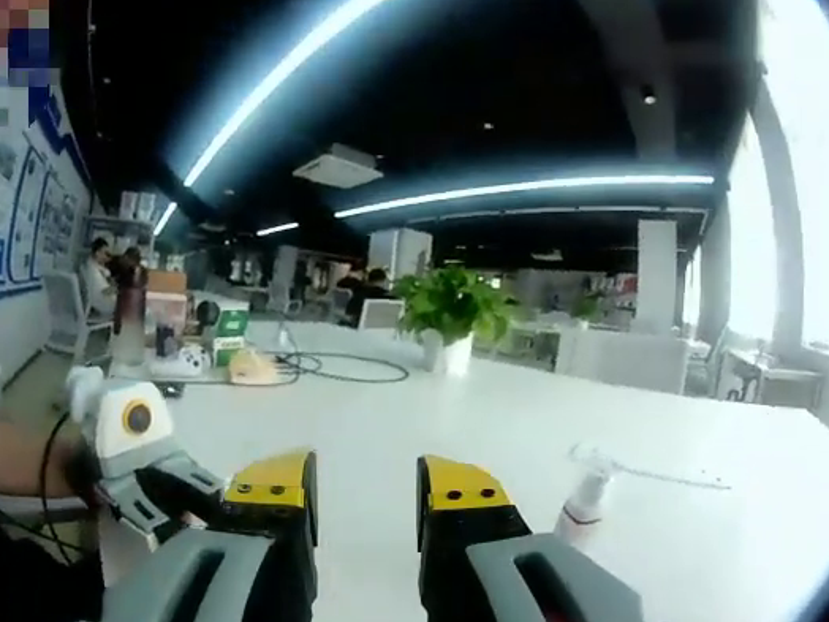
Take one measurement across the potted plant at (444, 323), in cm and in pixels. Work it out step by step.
Actual size ~ 27.9 cm
Edges: (410, 331), (507, 309)
Size in the image = sqrt((507 - 410)**2 + (331 - 309)**2) = 99 px
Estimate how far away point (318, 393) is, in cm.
67.8
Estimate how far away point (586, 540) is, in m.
0.159
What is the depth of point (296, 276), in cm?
532.6
